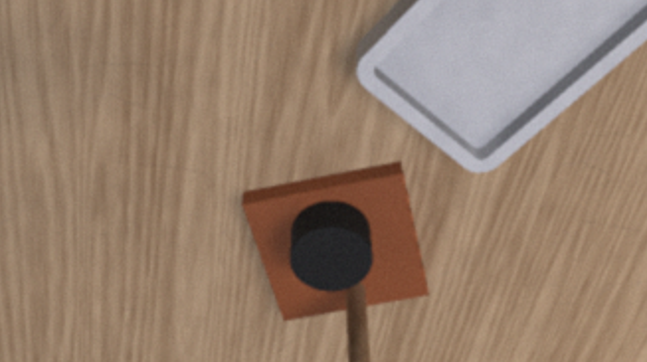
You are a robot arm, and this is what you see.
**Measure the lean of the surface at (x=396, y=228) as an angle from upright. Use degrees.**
90

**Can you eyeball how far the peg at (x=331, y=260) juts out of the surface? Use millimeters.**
17

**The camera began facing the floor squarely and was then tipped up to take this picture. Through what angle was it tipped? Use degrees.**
34

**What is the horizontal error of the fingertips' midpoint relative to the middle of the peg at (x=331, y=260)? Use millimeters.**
91

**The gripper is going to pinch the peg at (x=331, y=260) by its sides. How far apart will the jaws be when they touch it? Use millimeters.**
31

